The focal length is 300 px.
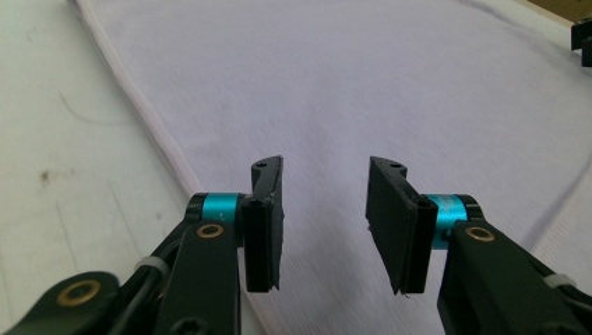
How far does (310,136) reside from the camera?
0.170 meters

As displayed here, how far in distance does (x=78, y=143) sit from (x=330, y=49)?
17.5 centimetres

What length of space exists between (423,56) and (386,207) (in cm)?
20.6

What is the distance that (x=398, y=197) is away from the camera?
0.262 ft

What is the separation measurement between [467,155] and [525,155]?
1.72 inches

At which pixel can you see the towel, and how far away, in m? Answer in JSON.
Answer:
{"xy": [349, 77], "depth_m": 0.211}

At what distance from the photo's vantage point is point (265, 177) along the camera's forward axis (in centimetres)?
8.6

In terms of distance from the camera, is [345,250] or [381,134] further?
[381,134]

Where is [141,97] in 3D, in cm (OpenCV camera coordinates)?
(-8.6, -3.9, 16.7)

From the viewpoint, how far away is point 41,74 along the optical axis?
0.166 meters

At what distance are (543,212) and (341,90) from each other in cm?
13.5

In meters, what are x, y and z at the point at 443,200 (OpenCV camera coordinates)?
(0.039, 0.009, 0.080)

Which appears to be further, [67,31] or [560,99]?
[560,99]

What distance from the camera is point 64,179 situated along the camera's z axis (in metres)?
0.129

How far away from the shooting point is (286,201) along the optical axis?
0.141 m

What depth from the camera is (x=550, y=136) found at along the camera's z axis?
207 millimetres

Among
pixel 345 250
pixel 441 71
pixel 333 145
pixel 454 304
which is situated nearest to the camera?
pixel 454 304

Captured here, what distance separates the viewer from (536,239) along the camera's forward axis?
0.151m
